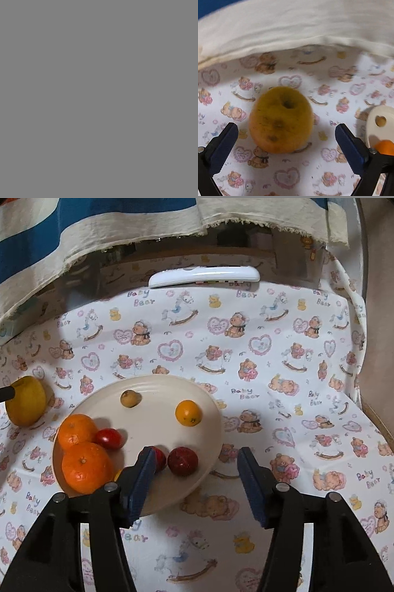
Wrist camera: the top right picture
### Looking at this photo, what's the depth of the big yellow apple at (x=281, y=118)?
approximately 12.6 centimeters

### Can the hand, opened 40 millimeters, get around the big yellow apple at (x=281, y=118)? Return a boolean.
false

